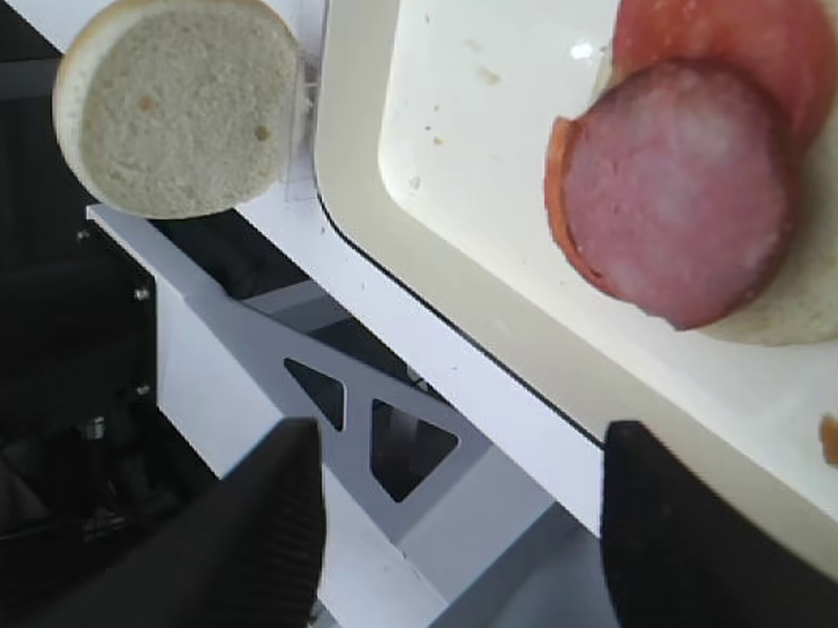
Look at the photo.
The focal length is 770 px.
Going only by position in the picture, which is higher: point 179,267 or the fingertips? point 179,267
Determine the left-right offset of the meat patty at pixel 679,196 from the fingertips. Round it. 0.05 metres to the right
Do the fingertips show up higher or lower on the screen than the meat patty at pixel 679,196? lower
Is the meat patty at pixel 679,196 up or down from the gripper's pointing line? up
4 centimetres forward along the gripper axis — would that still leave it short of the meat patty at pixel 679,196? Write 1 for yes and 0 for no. 1
